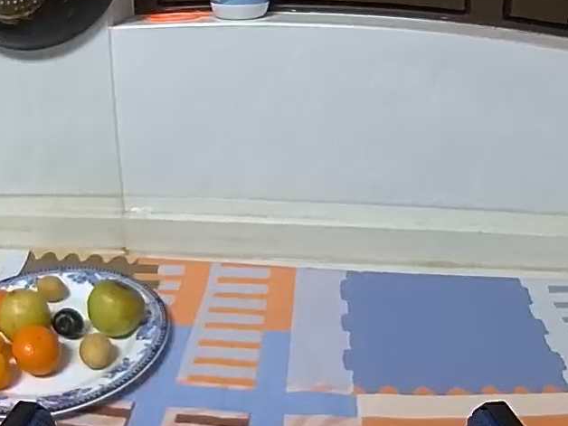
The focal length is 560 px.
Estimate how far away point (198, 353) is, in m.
0.453
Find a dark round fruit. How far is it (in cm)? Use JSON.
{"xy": [69, 325], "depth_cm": 45.6}
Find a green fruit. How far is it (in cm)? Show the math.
Location: (114, 308)
Edge pixels: (88, 296), (139, 321)
Span in pixels = √((139 − 88)² + (321 − 296)²) = 57 px
True span ≈ 4.8 cm
Distance from the camera = focal length × true span ÷ span in pixels = 560 × 4.8 ÷ 57 = 47.2 cm
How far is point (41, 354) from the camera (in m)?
0.406
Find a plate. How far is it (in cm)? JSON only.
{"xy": [69, 390], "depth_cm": 39.7}
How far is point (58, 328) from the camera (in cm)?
45.6
